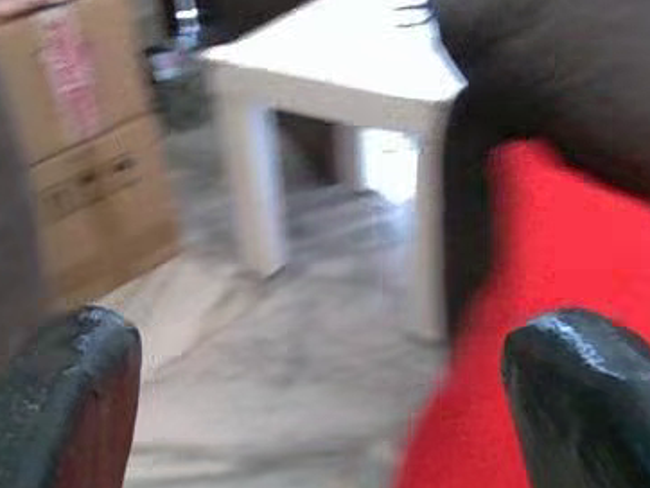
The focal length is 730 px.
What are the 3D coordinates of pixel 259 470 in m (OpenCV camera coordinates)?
(-0.076, 0.258, 0.805)

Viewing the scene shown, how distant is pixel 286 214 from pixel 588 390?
1.15m

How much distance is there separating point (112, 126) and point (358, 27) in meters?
0.35

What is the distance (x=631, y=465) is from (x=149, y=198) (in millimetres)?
1046

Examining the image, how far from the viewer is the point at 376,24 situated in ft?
3.15

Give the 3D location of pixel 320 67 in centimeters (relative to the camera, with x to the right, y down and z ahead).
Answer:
(-0.8, -20.3, 85.4)

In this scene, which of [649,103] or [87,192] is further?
[87,192]

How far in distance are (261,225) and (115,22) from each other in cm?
33.0

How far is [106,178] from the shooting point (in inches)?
39.53

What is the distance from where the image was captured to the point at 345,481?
2.598 feet

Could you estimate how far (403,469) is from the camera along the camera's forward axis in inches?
15.55

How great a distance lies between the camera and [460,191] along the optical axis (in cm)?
50.1

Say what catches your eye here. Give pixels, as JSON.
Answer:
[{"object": "red cloth", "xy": [627, 318]}]

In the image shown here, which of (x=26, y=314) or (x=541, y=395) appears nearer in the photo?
(x=541, y=395)

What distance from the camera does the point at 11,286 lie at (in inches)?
30.02

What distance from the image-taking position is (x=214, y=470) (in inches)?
31.75

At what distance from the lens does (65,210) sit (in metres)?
0.97

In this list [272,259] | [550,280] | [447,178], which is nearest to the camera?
[550,280]
